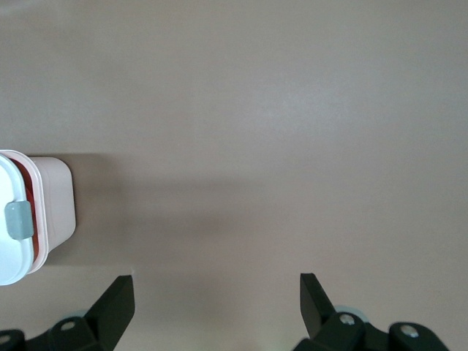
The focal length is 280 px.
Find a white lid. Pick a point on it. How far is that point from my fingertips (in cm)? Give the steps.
Where the fingertips would meet: pixel (217, 279), depth ≈ 16.4 cm
White lid: pixel (17, 229), depth ≈ 49.1 cm
Ahead = object depth - fingertip depth = 49.1 - 16.4 = 32.7 cm
Right of the fingertips ≈ -37.2 cm
Down from the fingertips ≈ 3.4 cm
Total distance = √(ahead² + right² + down²) = √(32.7² + (-37.2)² + 3.4²) = 49.6 cm
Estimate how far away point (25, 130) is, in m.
0.636
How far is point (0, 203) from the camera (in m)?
0.492
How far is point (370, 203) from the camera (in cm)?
61.3
